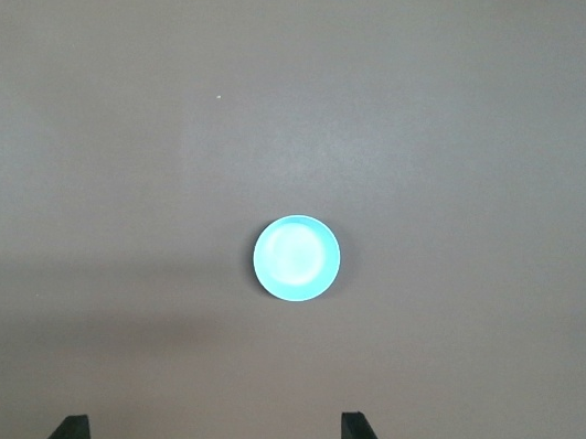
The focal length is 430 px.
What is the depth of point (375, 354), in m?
0.650
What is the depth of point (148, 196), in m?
0.615
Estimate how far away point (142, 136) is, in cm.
60.1
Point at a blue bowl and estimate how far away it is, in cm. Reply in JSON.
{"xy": [296, 259], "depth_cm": 60.6}
